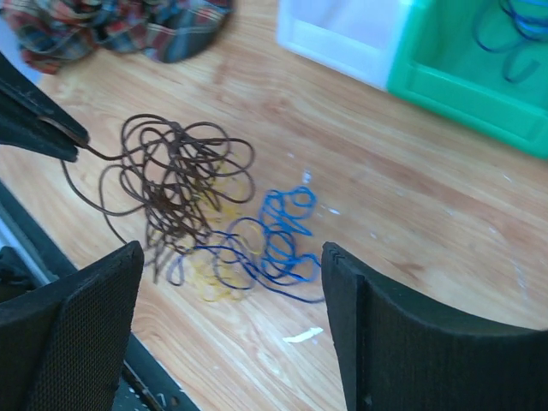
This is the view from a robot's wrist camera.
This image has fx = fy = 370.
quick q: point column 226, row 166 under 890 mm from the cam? yes
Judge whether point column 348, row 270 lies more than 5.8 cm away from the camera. yes
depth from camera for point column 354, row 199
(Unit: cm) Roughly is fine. About 32 cm from the camera.
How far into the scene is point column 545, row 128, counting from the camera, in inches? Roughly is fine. 9 in from the camera.
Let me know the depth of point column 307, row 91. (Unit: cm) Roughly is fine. I'd say 36 cm.
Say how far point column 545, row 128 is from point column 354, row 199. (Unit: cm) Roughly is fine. Straight line: 14 cm.
